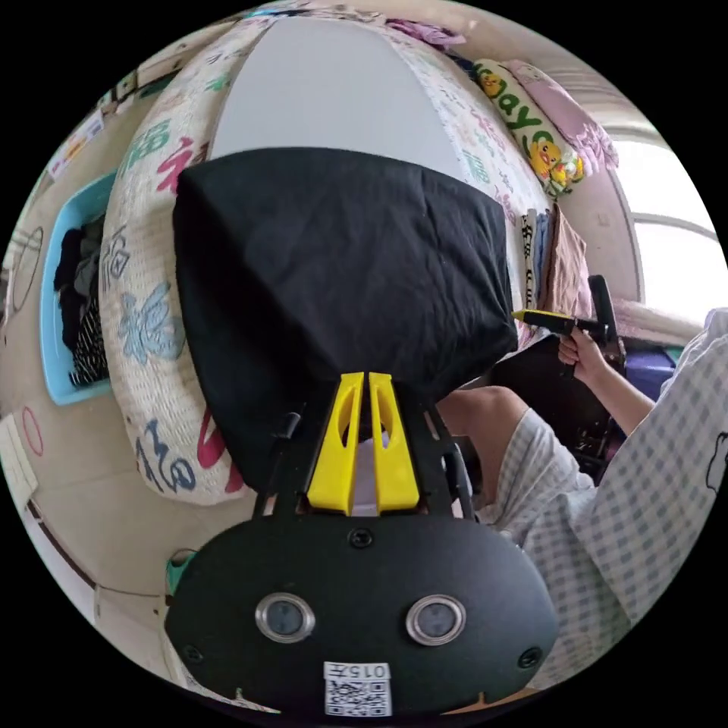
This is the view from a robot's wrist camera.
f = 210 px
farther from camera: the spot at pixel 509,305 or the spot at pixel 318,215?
the spot at pixel 509,305
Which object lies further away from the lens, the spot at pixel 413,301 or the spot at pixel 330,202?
the spot at pixel 413,301
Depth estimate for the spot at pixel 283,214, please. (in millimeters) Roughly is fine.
163 mm
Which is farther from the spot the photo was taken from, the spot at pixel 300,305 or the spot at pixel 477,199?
the spot at pixel 477,199
